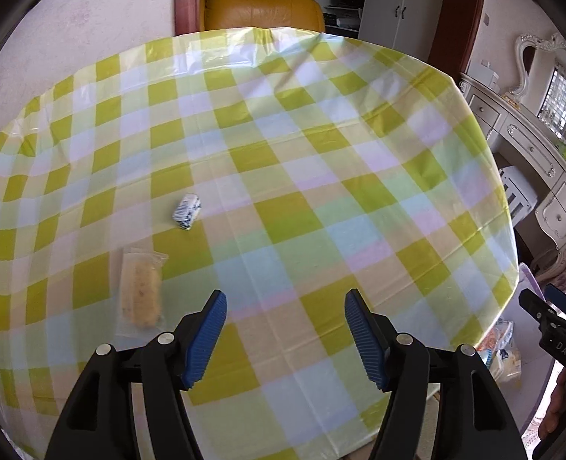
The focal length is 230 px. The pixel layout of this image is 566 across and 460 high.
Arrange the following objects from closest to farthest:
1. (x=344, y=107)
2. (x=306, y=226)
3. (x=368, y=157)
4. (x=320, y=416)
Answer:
1. (x=320, y=416)
2. (x=306, y=226)
3. (x=368, y=157)
4. (x=344, y=107)

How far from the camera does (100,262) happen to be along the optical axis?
7.26 inches

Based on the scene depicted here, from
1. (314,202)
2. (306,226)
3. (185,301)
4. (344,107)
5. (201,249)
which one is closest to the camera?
(185,301)

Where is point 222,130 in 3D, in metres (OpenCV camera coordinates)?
(-0.093, -0.153, 0.321)

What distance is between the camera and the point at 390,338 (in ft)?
0.23

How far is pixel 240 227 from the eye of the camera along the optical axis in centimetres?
22.2

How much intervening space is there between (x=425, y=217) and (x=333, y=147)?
0.16m

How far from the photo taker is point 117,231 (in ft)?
0.69

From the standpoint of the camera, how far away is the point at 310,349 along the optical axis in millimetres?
158

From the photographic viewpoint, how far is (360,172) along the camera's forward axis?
286 mm

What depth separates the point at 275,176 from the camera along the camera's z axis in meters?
0.27

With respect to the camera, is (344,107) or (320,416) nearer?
(320,416)

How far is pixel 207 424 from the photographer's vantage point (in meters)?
0.12

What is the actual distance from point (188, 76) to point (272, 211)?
1.135 feet

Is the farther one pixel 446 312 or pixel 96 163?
pixel 96 163

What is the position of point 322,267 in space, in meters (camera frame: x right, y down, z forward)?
(0.036, 0.034, 0.203)

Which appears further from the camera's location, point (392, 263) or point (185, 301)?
point (392, 263)

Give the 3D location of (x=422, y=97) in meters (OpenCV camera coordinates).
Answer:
(0.221, -0.215, 0.269)

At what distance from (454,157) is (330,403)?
35.0cm

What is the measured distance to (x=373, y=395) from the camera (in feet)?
0.44

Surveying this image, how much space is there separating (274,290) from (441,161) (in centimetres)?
30.2

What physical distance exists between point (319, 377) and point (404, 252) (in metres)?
0.15

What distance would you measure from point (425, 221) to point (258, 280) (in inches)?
8.40
